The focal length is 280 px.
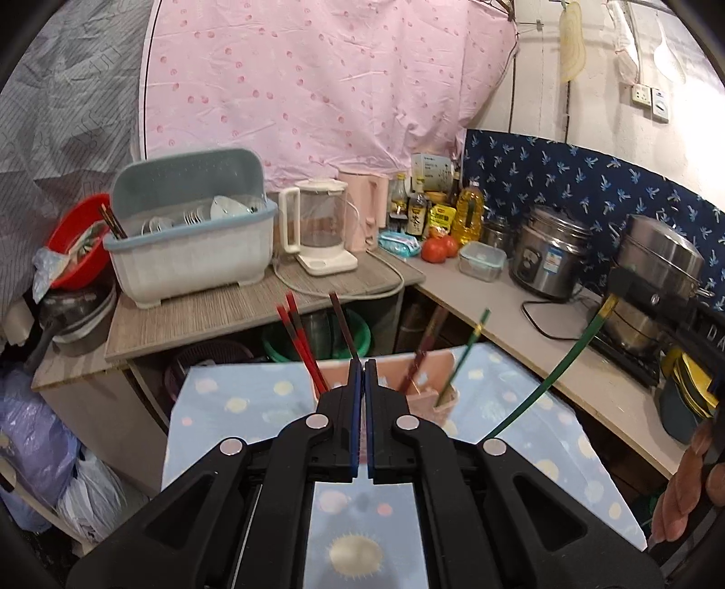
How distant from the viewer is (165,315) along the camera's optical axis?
19.22 inches

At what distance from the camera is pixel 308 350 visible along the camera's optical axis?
0.963 ft

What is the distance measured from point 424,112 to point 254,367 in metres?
1.089

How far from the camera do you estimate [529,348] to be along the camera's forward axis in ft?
1.792

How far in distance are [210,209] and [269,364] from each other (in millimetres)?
419

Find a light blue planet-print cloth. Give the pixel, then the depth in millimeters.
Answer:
(236, 408), 399 millimeters

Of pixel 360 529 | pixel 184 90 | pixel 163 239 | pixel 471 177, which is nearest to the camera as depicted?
pixel 360 529

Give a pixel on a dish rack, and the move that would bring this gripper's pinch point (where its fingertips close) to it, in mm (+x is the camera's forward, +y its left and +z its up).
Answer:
(190, 236), offset (334, 337, 149)

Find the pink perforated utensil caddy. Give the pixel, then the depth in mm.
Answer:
(435, 367), 363 mm

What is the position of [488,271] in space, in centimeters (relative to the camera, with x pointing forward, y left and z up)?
(79.0, -38.3, 7.1)

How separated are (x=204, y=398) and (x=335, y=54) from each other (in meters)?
0.984

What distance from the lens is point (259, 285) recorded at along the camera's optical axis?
0.628 m

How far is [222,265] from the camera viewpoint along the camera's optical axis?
0.546 m

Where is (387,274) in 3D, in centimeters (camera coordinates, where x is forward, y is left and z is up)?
(73.5, -6.5, 5.3)

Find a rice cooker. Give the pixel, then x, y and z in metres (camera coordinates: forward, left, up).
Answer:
(548, 254), at (0.684, -0.546, 0.117)

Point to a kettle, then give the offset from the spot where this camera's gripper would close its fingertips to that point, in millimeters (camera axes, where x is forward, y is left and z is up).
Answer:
(322, 236), offset (571, 104, 184)

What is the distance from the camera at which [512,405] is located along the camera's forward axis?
1.454ft

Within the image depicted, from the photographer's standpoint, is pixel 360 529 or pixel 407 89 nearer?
pixel 360 529

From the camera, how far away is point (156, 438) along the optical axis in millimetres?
543

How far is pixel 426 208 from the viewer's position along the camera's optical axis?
40.83 inches

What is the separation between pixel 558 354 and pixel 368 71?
102.8cm

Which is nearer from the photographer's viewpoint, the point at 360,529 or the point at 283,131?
the point at 360,529
